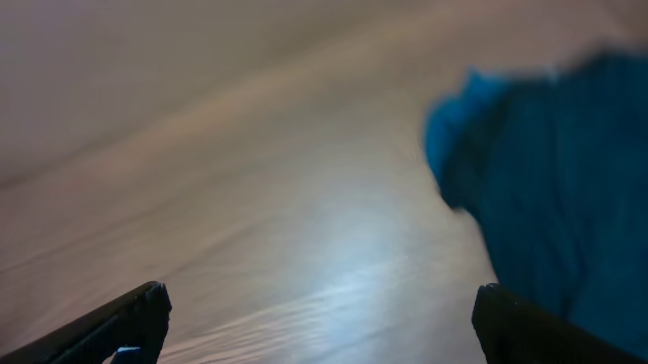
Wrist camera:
deeper of the spot at (487,231) and the spot at (161,88): the spot at (161,88)
range the spot at (487,231) to the spot at (161,88): 53.5 centimeters
depth to the spot at (480,36): 50.2 centimeters
